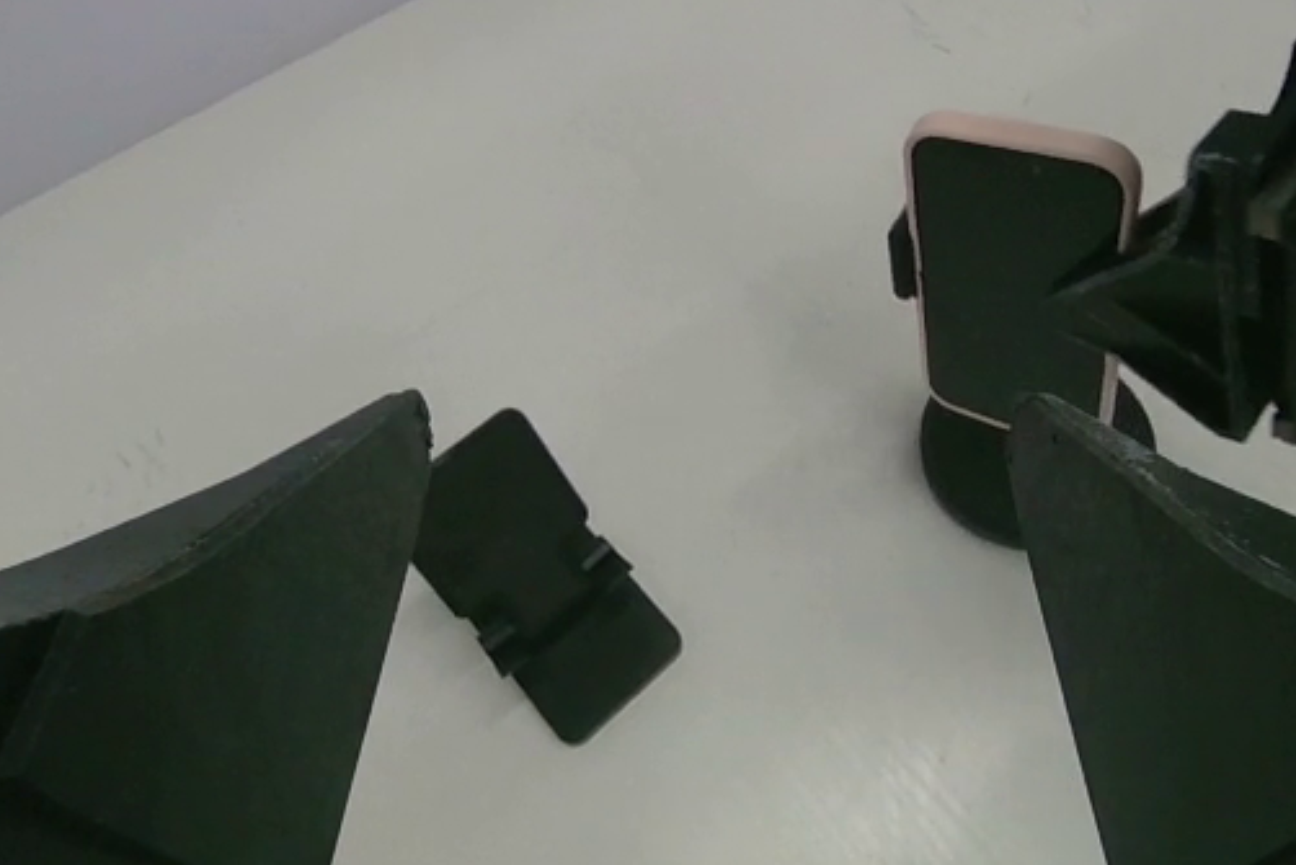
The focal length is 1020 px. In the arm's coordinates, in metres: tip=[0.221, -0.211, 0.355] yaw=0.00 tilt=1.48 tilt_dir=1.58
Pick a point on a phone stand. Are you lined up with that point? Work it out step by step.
Phone stand: at (961, 478)
Spot straight below the gripper: (785, 782)
Gap right in the picture ≈ 0.089 m
Gap up in the picture ≈ 0.132 m
Picture right, in the arm's axes = (cos(yaw), sin(yaw)) = (cos(0.00), sin(0.00)) = (1.000, 0.000)
Picture up, in the arm's axes = (-sin(yaw), cos(yaw)) = (0.000, 1.000)
Move = gap right × picture right + gap up × picture up = 0.089 × (1.000, 0.000) + 0.132 × (0.000, 1.000) = (0.089, 0.132) m
Goal = tip + move = (0.221, -0.211) + (0.089, 0.132) = (0.310, -0.079) m
Length of the move = √(0.089² + 0.132²) = 0.159 m
Lined up (within 0.02 m)? 0.159 ≥ 0.02, so no
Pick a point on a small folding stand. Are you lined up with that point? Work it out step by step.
Small folding stand: at (546, 571)
Spot straight below the gripper: (785, 782)
Gap right in the picture ≈ -0.097 m
Gap up in the picture ≈ 0.073 m
Picture right, in the arm's axes = (cos(yaw), sin(yaw)) = (cos(0.00), sin(0.00)) = (1.000, 0.000)
Picture up, in the arm's axes = (-sin(yaw), cos(yaw)) = (0.000, 1.000)
Move = gap right × picture right + gap up × picture up = -0.097 × (1.000, 0.000) + 0.073 × (0.000, 1.000) = (-0.097, 0.073) m
Goal = tip + move = (0.221, -0.211) + (-0.097, 0.073) = (0.124, -0.138) m
Length of the move = √((-0.097)² + 0.073²) = 0.121 m
Lined up (within 0.02 m)? 0.121 ≥ 0.02, so no
